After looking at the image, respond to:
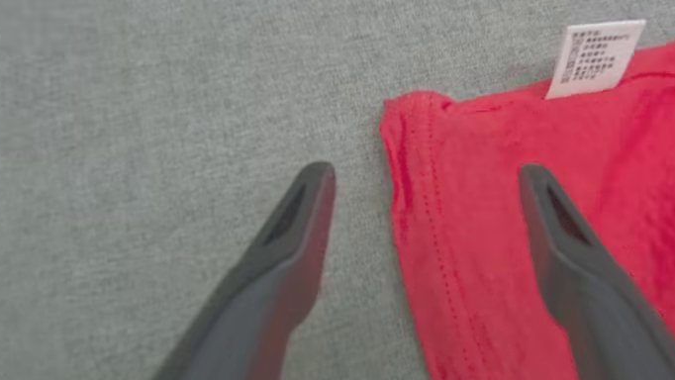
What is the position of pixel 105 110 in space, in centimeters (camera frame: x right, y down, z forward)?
(-7.7, -2.8, 18.1)

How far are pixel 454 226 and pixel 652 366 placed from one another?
0.100 m

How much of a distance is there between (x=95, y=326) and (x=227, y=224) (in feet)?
0.153

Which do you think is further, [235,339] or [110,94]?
[110,94]

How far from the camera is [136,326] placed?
0.162 meters

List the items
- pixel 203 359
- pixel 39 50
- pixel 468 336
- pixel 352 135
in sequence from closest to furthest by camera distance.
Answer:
pixel 203 359, pixel 468 336, pixel 352 135, pixel 39 50

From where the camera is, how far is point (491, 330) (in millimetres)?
147

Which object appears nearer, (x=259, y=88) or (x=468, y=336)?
(x=468, y=336)

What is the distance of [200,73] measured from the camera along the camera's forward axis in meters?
0.181

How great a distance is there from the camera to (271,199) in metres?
0.166

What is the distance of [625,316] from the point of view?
2.45 inches

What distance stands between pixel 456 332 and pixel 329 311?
0.040 m

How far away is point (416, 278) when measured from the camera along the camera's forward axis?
0.153 m

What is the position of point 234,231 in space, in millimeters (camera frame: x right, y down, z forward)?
(-32, 13, 165)

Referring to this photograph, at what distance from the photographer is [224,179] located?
169 millimetres

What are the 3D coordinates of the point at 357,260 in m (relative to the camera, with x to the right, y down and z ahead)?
(0.007, 0.022, 0.158)

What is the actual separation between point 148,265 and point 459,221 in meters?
0.097

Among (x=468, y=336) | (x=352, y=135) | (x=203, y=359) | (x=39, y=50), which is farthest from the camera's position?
(x=39, y=50)

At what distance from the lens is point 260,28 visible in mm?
184

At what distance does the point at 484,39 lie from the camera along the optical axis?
17.3 centimetres

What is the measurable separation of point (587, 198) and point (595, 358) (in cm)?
10.3

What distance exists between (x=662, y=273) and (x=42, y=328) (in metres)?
0.191
